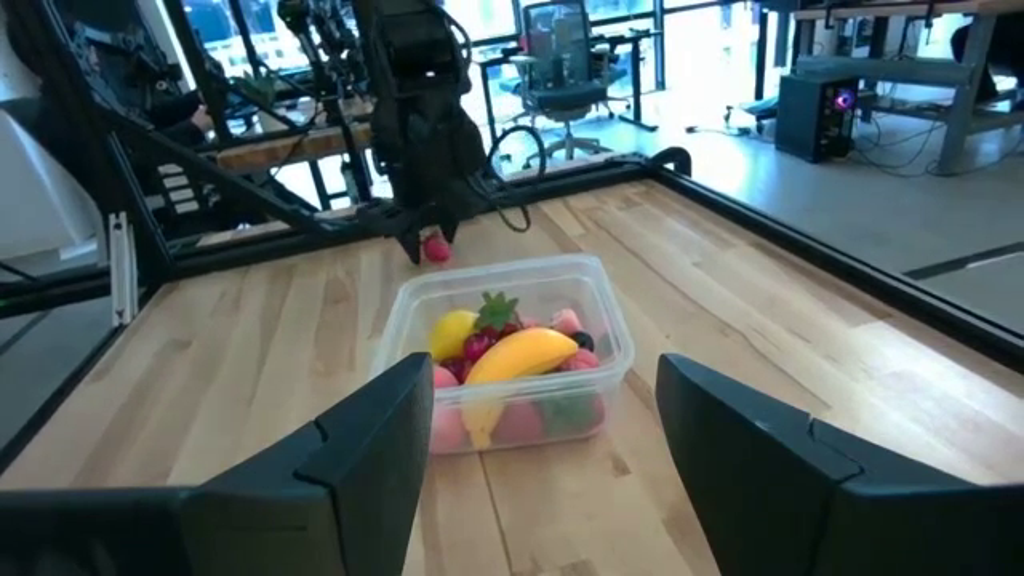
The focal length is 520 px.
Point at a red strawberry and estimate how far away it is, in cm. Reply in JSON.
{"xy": [520, 424], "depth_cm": 33.0}
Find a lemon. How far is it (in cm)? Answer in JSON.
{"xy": [453, 328], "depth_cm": 42.1}
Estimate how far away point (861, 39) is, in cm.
325.8
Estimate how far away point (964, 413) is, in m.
0.320
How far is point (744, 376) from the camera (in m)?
0.378
